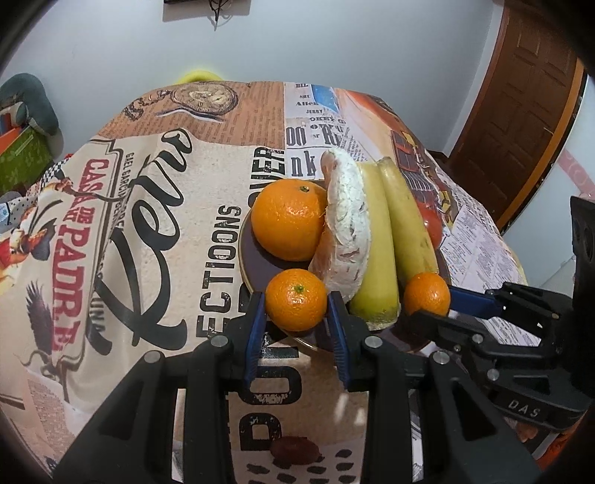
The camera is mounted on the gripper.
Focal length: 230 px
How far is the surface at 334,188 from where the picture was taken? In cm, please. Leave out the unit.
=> 11.9
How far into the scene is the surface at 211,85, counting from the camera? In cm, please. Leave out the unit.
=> 36.9
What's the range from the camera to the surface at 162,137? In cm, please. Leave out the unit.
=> 24.6
